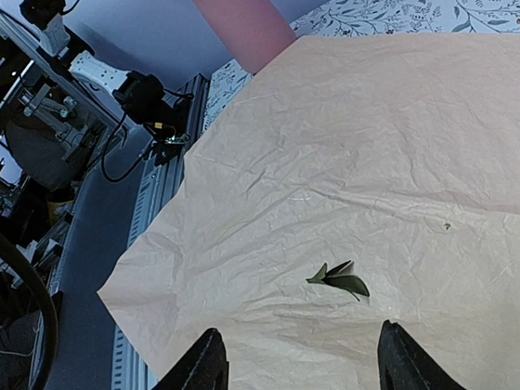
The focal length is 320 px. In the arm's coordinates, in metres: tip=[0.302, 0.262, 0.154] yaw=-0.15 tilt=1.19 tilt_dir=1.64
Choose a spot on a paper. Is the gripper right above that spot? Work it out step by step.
Paper: at (428, 159)
Going straight down, the gripper lands at: (401, 367)
Offset right in the image ≈ 0.060 m
Offset up in the image ≈ 0.174 m
Image right, in the arm's axes = (cos(yaw), sin(yaw)) = (cos(-0.15), sin(-0.15)) = (0.989, -0.149)
Image up, in the arm's axes = (-sin(yaw), cos(yaw)) = (0.149, 0.989)
Move = offset right × image right + offset up × image up = 0.060 × (0.989, -0.149) + 0.174 × (0.149, 0.989) = (0.085, 0.163) m
Goal = tip + move = (0.302, 0.262) + (0.085, 0.163) = (0.387, 0.425) m
Length of the move = √(0.085² + 0.163²) = 0.184 m
Lined up (within 0.02 m)? 0.184 ≥ 0.02, so no
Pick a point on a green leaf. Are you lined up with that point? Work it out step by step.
Green leaf: at (317, 279)
Going straight down, the gripper lands at: (401, 367)
Offset right in the image ≈ -0.061 m
Offset up in the image ≈ 0.084 m
Image right, in the arm's axes = (cos(yaw), sin(yaw)) = (cos(-0.15), sin(-0.15)) = (0.989, -0.149)
Image up, in the arm's axes = (-sin(yaw), cos(yaw)) = (0.149, 0.989)
Move = offset right × image right + offset up × image up = -0.061 × (0.989, -0.149) + 0.084 × (0.149, 0.989) = (-0.048, 0.092) m
Goal = tip + move = (0.302, 0.262) + (-0.048, 0.092) = (0.254, 0.354) m
Length of the move = √((-0.048)² + 0.092²) = 0.104 m
Lined up (within 0.02 m)? 0.104 ≥ 0.02, so no
